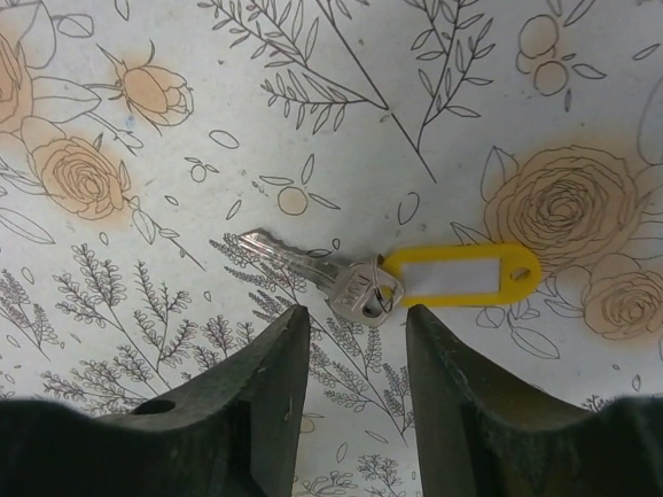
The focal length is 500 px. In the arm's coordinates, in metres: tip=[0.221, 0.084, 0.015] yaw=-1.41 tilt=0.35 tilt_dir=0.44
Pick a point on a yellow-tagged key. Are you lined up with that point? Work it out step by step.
Yellow-tagged key: pixel (460, 274)
Spot straight below the gripper: (359, 294)
Error right in the image ≈ 0.031 m
Error up in the image ≈ 0.007 m
Image right, in the arm's axes = (cos(yaw), sin(yaw)) = (cos(-1.41), sin(-1.41)) = (0.160, -0.987)
Image up, in the arm's axes = (-sin(yaw), cos(yaw)) = (0.987, 0.160)
Move = error right × image right + error up × image up = 0.031 × (0.160, -0.987) + 0.007 × (0.987, 0.160) = (0.012, -0.029) m
Goal = tip + move = (0.221, 0.084) + (0.012, -0.029) = (0.233, 0.055) m
Distance to move = √(0.012² + (-0.029)²) = 0.031 m
Lined up (within 0.02 m)? 0.031 ≥ 0.02, so no
